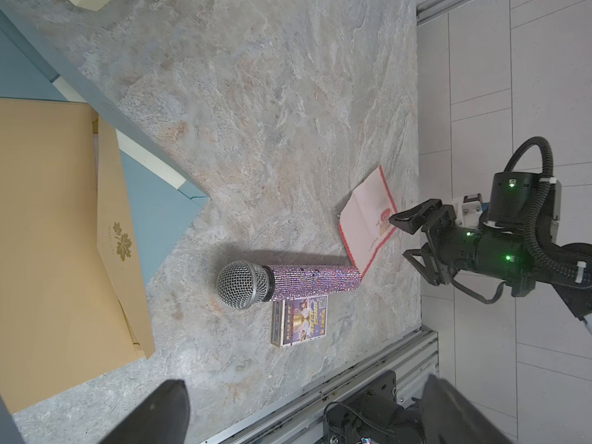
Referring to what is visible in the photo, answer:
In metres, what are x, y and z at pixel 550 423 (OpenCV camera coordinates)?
(0.500, 0.369, 0.586)

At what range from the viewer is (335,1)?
1.572 feet

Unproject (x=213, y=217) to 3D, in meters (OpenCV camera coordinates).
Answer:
(-0.092, -0.005, 0.345)

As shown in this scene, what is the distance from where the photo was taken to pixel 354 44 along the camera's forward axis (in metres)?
0.51

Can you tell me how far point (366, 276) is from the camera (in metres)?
0.54

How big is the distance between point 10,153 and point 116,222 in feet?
0.27

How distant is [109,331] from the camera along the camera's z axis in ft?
0.92

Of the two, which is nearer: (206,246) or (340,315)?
(206,246)

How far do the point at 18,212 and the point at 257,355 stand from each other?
0.899 ft

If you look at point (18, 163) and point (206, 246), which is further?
point (206, 246)

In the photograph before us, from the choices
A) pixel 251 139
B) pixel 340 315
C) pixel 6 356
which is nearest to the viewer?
pixel 6 356

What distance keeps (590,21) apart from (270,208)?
638 millimetres

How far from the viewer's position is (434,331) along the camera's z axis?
729 mm

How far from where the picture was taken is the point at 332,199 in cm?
47.8

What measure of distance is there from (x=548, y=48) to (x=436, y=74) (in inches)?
8.19

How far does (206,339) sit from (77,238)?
0.520 feet

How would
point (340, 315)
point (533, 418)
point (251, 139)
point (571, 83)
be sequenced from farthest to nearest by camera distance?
point (533, 418) > point (571, 83) > point (340, 315) > point (251, 139)

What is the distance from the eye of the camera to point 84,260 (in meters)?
0.27

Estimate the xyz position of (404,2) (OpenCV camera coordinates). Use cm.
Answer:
(22.9, -43.3, 62.7)

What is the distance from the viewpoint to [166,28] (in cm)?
30.7

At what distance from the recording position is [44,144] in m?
0.25

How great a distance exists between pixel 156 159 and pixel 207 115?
2.90 inches

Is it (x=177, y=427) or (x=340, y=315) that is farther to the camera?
(x=340, y=315)
